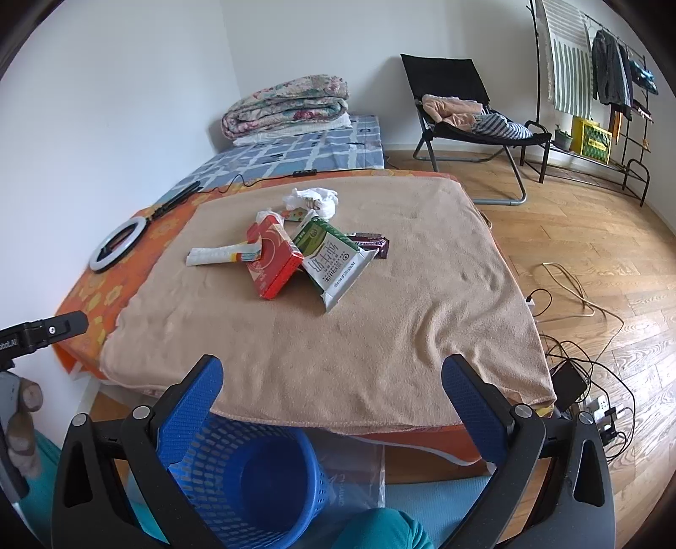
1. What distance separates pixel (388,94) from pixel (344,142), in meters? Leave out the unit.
0.889
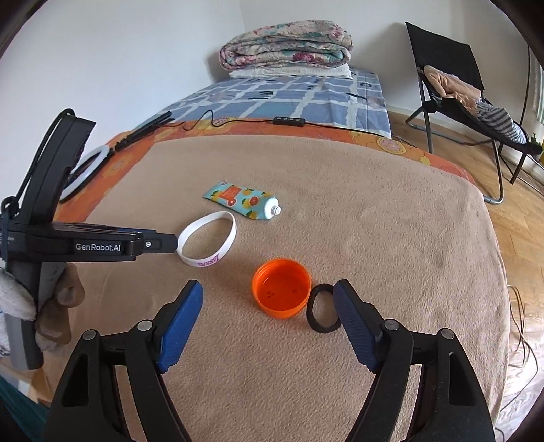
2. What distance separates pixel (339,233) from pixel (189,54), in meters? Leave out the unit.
1.248
